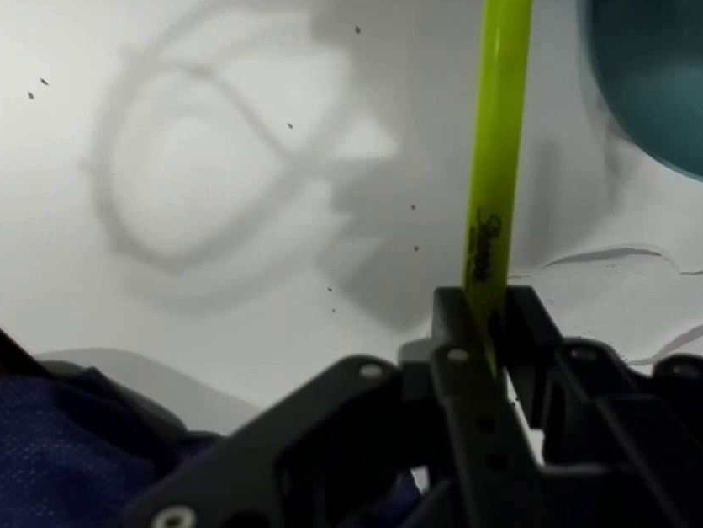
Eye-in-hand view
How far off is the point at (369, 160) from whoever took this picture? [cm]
Approximately 31.0 centimeters.
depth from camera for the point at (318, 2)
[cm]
Approximately 27.0 centimeters.
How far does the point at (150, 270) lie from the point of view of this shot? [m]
Approximately 0.343 meters.
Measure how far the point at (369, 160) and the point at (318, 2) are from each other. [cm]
Approximately 7.7 centimeters.
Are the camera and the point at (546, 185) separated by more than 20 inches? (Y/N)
N.
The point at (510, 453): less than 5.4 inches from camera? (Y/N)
Y.
